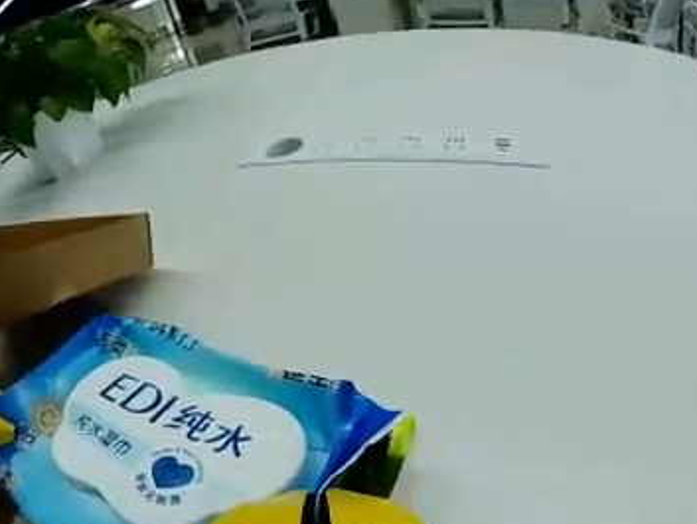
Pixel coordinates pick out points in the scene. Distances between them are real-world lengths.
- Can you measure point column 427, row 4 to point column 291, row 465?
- 2941 millimetres
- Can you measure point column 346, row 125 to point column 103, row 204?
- 297 millimetres
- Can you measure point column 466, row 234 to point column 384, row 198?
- 73 millimetres
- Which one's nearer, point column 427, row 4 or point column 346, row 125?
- Point column 346, row 125
